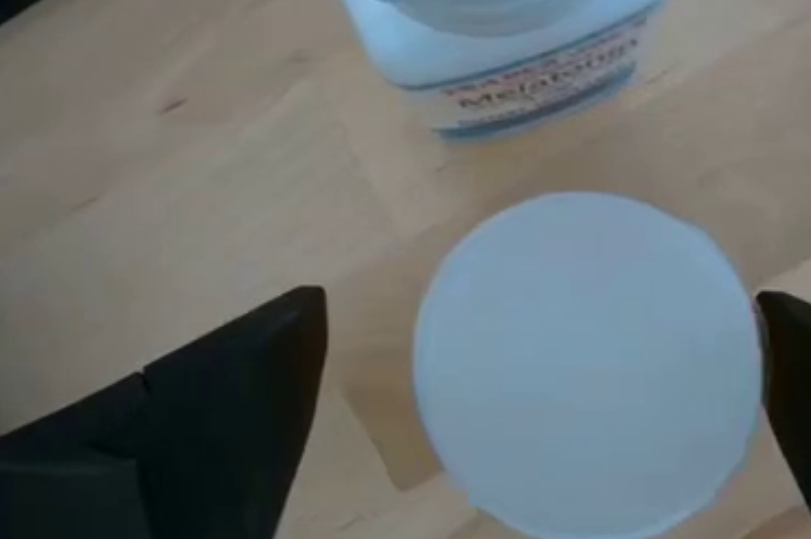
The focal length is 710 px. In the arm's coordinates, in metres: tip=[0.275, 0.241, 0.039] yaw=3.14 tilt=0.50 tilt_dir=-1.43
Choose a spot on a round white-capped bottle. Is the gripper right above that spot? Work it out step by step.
Round white-capped bottle: at (584, 362)
Spot straight below the gripper: (540, 329)
Gap right in the picture ≈ 0.005 m
Gap up in the picture ≈ -0.004 m
Picture right, in the arm's axes = (cos(yaw), sin(yaw)) = (cos(3.14), sin(3.14)) = (-1.000, 0.002)
Picture up, in the arm's axes = (-sin(yaw), cos(yaw)) = (-0.002, -1.000)
Move = gap right · picture right + gap up · picture up = 0.005 · (-1.000, 0.002) + (-0.004) · (-0.002, -1.000) = (-0.005, 0.004) m
Goal = tip + move = (0.275, 0.241) + (-0.005, 0.004) = (0.270, 0.245) m
Distance to move = √((-0.005)² + 0.004²) = 0.006 m
Lined up (within 0.02 m)? 0.006 < 0.02, so yes
